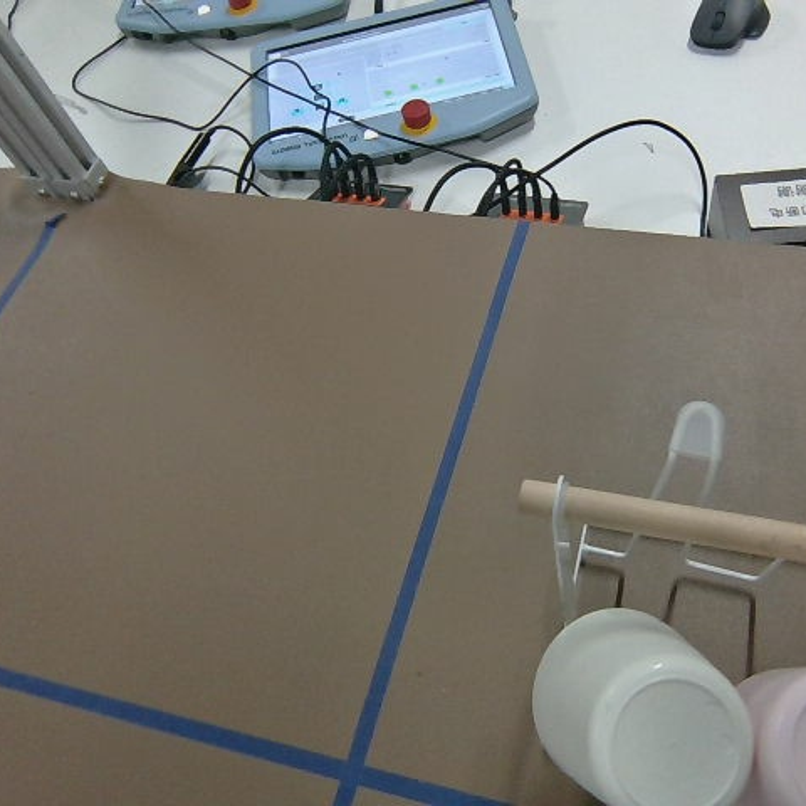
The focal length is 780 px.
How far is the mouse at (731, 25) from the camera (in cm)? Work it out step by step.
Real size ≈ 8.2 cm
Edges: (692, 25), (766, 25)
Size in the image = 766 - 692 = 74 px
Distance from the camera = focal length × real size / size in the image = 780 × 8.2 / 74 = 86.4 cm
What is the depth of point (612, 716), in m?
0.259
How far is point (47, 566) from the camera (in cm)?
49.7
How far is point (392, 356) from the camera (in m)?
0.550
